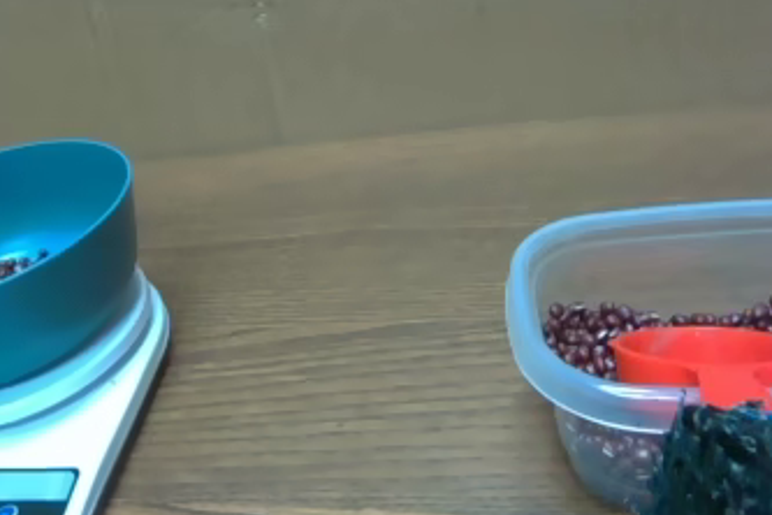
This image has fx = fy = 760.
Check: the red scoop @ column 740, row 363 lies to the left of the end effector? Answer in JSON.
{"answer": false}
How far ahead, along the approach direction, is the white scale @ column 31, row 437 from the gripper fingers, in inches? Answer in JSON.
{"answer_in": 7.5}
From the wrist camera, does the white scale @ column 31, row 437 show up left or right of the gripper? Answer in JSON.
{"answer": "left"}
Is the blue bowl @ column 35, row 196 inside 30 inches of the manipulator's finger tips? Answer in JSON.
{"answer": true}
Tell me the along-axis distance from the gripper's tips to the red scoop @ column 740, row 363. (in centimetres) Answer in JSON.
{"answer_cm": 12.8}
